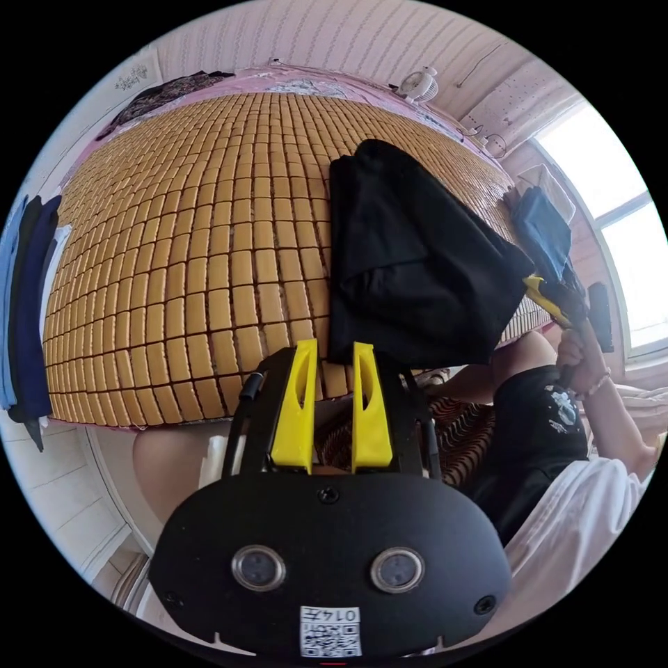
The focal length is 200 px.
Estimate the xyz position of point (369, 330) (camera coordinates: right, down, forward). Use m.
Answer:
(0.035, -0.010, 0.202)

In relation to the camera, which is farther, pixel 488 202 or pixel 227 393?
pixel 488 202

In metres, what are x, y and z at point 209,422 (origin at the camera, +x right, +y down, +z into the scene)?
(-0.132, 0.085, 0.170)

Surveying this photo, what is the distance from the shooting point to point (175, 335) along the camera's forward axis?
0.494 ft

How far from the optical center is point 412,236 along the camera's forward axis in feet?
0.752

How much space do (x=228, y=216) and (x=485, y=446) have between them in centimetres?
50.1

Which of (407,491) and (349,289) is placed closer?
(407,491)

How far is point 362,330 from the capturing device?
0.657ft

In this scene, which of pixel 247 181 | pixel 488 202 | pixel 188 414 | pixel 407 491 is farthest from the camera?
pixel 488 202

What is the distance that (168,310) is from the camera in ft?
0.498

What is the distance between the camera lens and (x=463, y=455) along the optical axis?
0.252 metres

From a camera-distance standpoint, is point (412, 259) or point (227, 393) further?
point (412, 259)

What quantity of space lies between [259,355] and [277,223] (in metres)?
0.149

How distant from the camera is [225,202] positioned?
0.594 feet

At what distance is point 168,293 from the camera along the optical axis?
0.154 meters

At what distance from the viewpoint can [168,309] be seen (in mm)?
152

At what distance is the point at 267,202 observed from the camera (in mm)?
195

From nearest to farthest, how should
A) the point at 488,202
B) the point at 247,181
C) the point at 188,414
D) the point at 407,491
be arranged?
the point at 407,491 → the point at 188,414 → the point at 247,181 → the point at 488,202

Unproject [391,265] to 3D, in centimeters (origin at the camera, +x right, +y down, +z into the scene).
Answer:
(6.5, -8.7, 21.3)

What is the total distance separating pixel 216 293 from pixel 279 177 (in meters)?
0.186

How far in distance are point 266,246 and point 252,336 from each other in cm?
9.7

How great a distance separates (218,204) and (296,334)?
19.2 cm

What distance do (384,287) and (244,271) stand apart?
14.5cm
